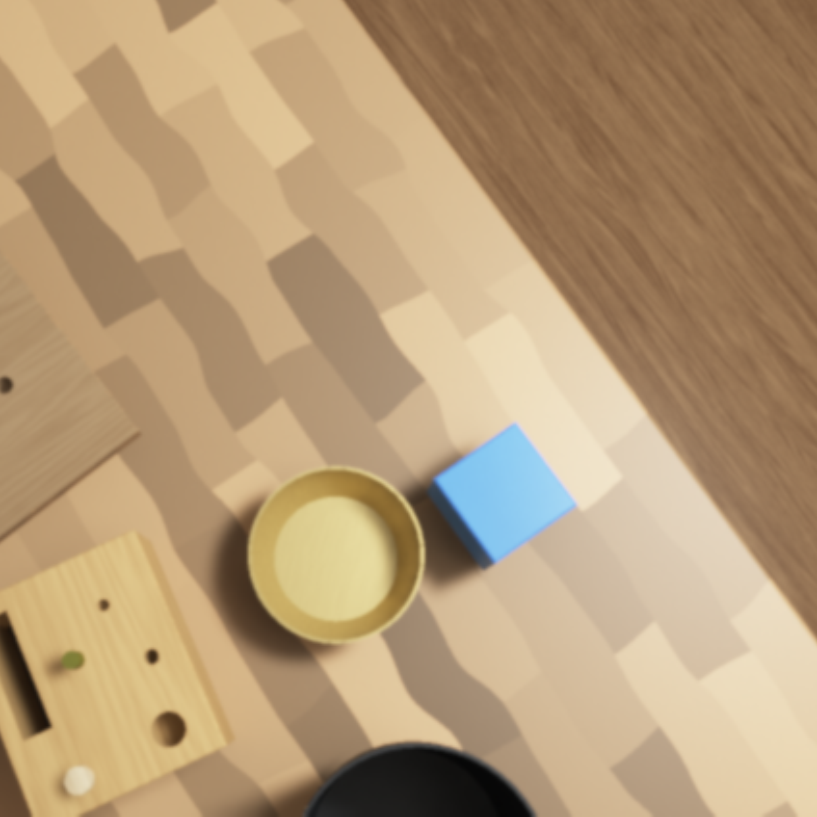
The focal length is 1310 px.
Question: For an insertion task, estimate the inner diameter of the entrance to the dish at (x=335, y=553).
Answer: 0.070 m

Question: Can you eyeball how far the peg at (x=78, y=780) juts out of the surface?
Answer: 0.006 m

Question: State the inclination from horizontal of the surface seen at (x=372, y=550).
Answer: 0°

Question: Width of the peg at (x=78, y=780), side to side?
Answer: 0.010 m

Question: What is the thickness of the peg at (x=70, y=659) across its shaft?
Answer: 0.007 m

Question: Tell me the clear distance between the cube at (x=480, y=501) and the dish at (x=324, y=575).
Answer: 0.013 m

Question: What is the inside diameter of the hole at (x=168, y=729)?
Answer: 0.014 m

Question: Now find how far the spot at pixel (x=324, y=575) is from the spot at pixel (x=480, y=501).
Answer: 0.078 m

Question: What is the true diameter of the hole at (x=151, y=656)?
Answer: 0.006 m

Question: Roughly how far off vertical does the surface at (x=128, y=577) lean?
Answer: 90°

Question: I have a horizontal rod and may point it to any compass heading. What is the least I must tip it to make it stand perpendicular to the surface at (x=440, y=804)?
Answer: 90°

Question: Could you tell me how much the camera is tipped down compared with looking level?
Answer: 78°

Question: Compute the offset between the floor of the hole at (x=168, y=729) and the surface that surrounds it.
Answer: 0.015 m

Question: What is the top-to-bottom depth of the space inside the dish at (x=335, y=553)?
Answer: 0.024 m

